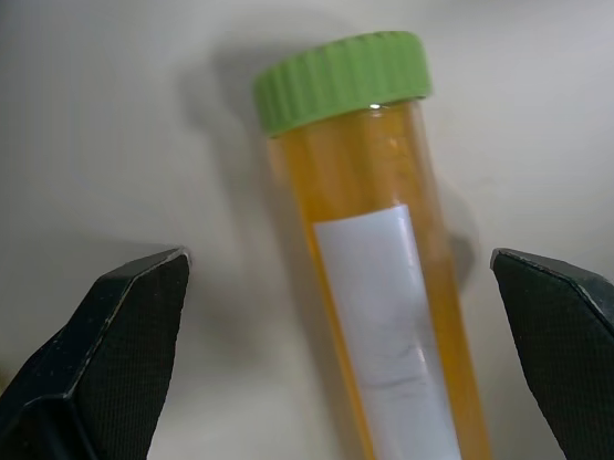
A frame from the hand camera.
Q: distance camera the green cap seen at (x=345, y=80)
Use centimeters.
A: Its depth is about 7.6 cm.
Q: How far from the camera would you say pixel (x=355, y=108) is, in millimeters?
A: Somewhere near 77 mm.
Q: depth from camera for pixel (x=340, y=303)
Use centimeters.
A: The depth is 8.9 cm.
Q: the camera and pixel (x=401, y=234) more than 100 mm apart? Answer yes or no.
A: No
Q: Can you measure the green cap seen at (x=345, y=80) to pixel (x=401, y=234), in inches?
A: 1.2 in or so.
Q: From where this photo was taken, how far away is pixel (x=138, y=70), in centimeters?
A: Depth: 9.7 cm.
